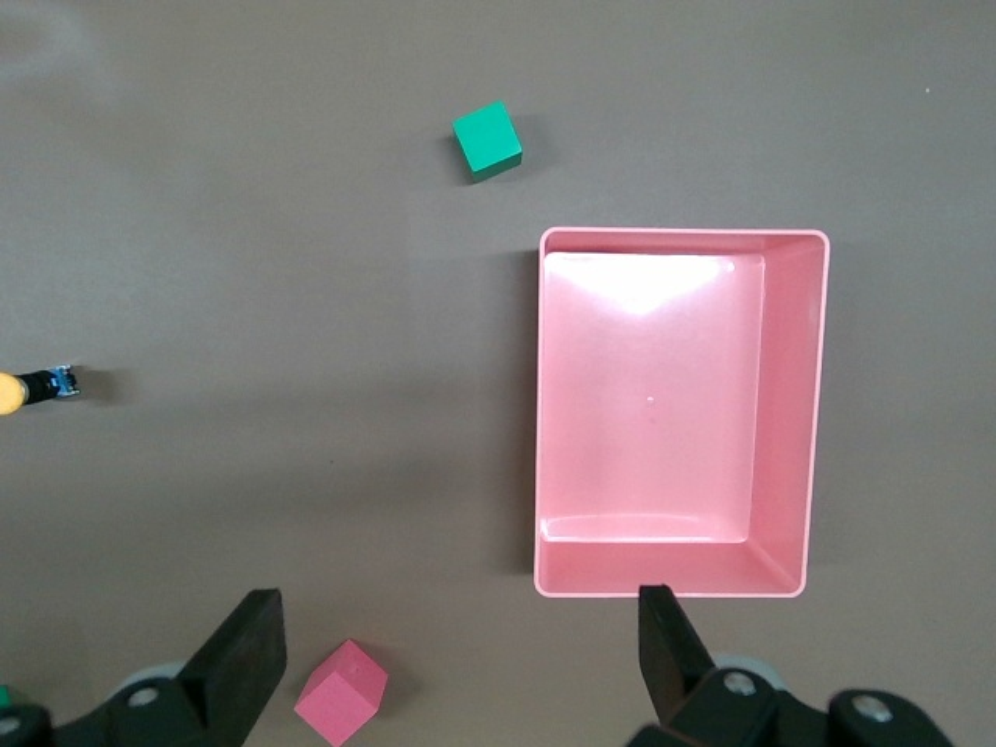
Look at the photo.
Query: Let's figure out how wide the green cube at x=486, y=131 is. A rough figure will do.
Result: 5 cm
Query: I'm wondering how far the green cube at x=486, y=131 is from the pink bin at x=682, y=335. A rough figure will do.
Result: 27 cm
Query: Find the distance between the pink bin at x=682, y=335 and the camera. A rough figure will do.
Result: 61 cm
